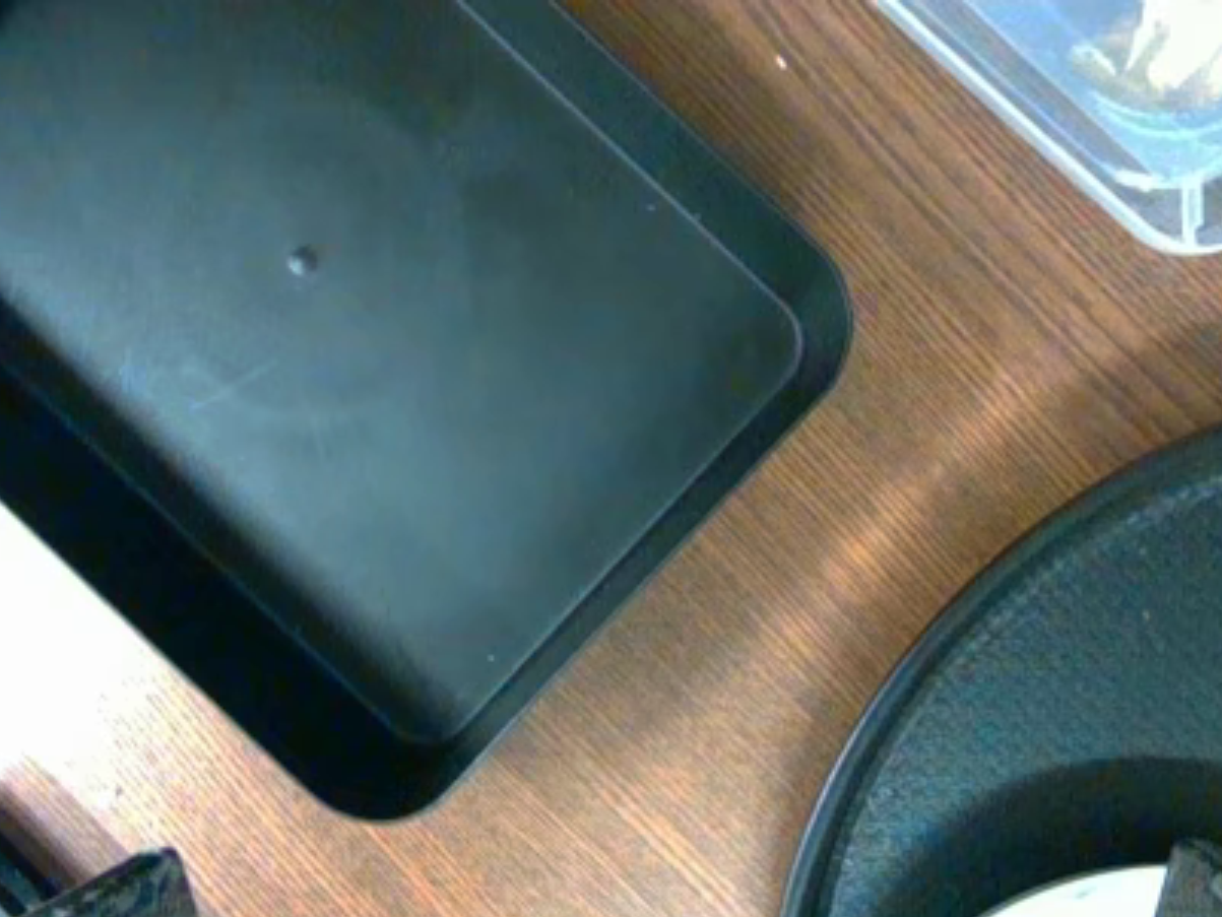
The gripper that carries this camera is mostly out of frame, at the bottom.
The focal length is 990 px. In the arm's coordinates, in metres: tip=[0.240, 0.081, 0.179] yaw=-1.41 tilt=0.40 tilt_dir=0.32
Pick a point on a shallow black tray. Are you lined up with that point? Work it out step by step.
Shallow black tray: at (318, 336)
Spot straight below the gripper: (724, 625)
Gap right in the picture ≈ -0.118 m
Gap up in the picture ≈ 0.081 m
Picture right, in the arm's axes = (cos(yaw), sin(yaw)) = (cos(-1.41), sin(-1.41)) = (0.160, -0.987)
Picture up, in the arm's axes = (-sin(yaw), cos(yaw)) = (0.987, 0.160)
Move = gap right · picture right + gap up · picture up = -0.118 · (0.160, -0.987) + 0.081 · (0.987, 0.160) = (0.061, 0.129) m
Goal = tip + move = (0.240, 0.081) + (0.061, 0.129) = (0.301, 0.210) m
Distance to move = √(0.061² + 0.129²) = 0.143 m
Lined up (within 0.02 m)? 0.143 ≥ 0.02, so no
